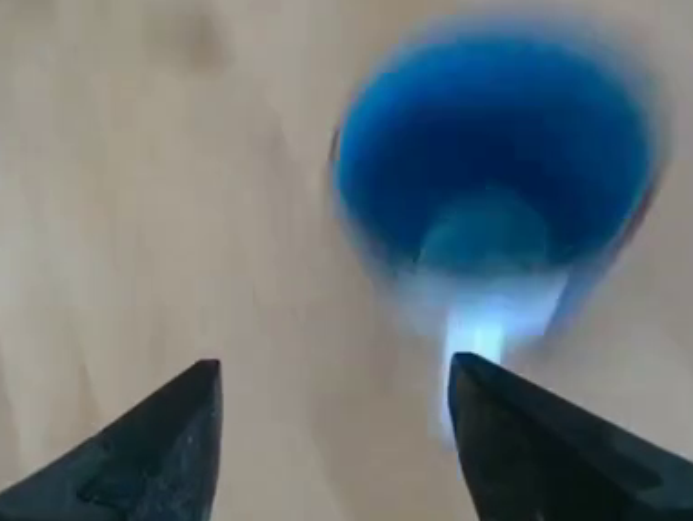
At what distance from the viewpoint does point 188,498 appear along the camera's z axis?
0.075 meters

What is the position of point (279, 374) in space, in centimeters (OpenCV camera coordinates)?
(-3.0, 5.0, 25.6)

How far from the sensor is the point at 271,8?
1.054ft

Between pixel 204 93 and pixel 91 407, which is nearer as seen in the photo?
pixel 91 407

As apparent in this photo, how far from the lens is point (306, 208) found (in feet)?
0.915

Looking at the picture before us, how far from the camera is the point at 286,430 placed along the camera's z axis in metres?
0.247

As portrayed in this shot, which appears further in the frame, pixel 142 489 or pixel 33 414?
pixel 33 414

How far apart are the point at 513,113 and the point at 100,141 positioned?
0.222m

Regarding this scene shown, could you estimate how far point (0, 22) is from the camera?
0.363 meters

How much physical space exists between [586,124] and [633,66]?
0.105 m

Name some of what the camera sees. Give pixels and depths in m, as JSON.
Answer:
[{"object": "blue mug", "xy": [495, 146], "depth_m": 0.210}]

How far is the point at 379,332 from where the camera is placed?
0.254m

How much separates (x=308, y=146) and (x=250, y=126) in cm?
3.5

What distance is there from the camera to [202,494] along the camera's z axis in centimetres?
8.3

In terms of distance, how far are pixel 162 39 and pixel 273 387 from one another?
0.208 meters

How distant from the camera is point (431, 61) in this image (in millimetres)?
186

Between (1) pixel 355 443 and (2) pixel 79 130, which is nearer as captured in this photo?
(1) pixel 355 443

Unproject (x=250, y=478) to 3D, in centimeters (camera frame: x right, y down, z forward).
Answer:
(-4.1, 9.2, 24.4)
